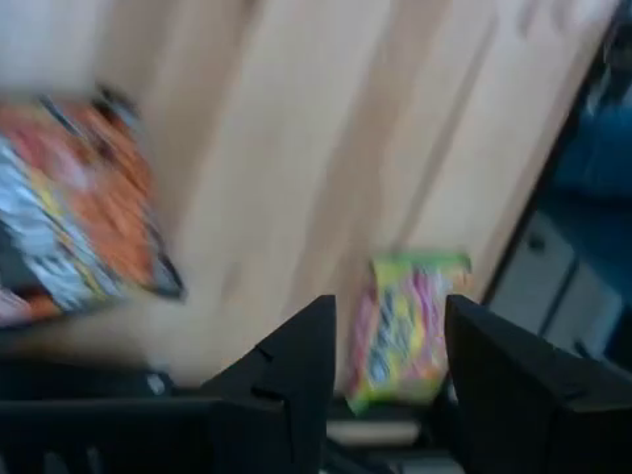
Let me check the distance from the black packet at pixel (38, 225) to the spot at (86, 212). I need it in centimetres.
roughly 2.2cm
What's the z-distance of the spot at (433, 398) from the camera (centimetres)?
roughly 44.5cm
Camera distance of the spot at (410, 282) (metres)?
roughly 0.366m
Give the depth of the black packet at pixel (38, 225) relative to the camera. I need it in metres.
roughly 0.231m
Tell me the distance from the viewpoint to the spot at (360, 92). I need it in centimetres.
roughly 32.8cm
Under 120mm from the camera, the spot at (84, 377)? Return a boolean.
false
